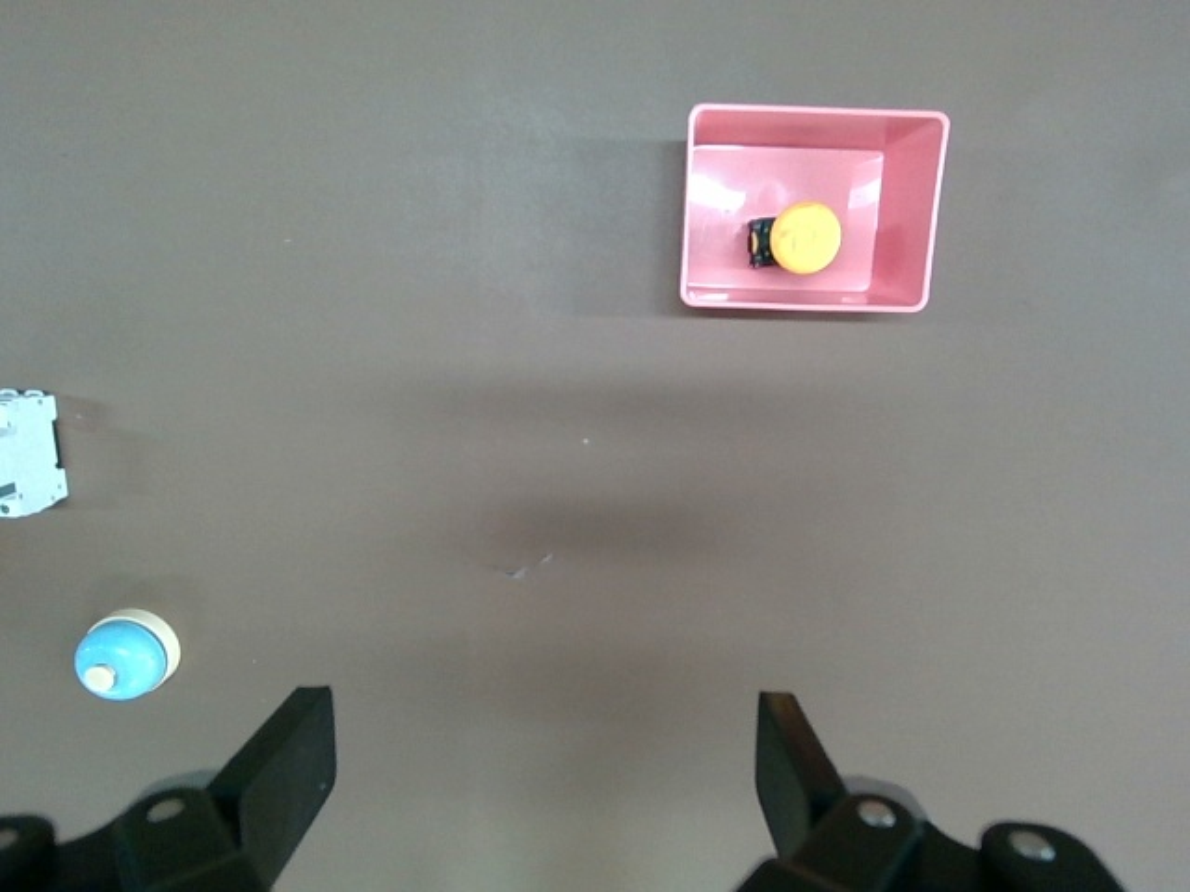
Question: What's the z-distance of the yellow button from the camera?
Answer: approx. 40.3 centimetres

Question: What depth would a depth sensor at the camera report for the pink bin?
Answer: approx. 46.4 centimetres

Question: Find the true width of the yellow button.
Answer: approx. 3.9 centimetres

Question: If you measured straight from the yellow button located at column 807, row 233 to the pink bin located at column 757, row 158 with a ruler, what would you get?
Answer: approx. 9.2 centimetres

